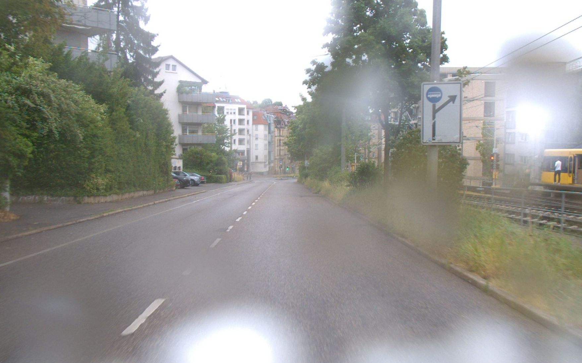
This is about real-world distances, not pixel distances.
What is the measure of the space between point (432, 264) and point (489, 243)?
1636mm

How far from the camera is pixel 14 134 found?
58.1 feet

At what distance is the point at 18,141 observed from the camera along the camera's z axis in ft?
58.6

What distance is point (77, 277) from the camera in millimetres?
7833

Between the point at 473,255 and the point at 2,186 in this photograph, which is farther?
the point at 2,186

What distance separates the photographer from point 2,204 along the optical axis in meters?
17.2

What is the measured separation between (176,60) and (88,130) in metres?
54.4

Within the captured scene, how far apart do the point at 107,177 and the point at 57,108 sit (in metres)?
4.19

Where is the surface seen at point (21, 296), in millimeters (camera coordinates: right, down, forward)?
(-3296, 1346, 6611)

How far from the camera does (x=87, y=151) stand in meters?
23.7

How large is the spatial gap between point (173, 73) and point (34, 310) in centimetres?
7286

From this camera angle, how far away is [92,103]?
25.0m

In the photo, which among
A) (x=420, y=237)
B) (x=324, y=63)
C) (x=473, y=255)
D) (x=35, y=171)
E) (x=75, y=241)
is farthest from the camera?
(x=35, y=171)

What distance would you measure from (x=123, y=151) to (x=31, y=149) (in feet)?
31.9

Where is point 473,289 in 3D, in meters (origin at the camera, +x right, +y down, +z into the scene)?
(2.47, 1.40, 7.28)

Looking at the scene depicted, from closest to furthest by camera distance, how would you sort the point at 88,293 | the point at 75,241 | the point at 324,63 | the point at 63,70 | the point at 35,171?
the point at 88,293, the point at 75,241, the point at 324,63, the point at 35,171, the point at 63,70

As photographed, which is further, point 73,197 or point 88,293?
point 73,197

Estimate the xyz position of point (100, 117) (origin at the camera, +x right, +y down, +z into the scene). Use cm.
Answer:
(-872, -280, 2465)

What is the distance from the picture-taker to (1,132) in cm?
1631

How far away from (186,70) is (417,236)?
70.3 m

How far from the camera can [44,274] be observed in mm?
8113

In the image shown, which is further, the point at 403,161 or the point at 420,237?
the point at 403,161

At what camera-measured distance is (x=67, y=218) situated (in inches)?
677
